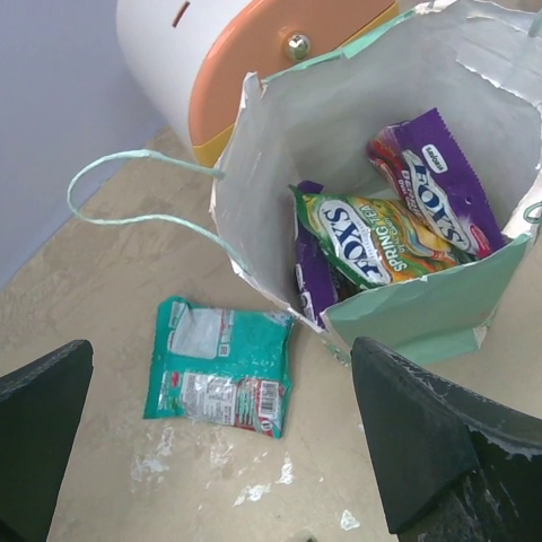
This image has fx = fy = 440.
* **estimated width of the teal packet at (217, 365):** 5.9 inches
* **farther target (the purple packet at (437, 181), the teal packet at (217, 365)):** The teal packet
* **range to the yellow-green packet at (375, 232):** 14.1 inches
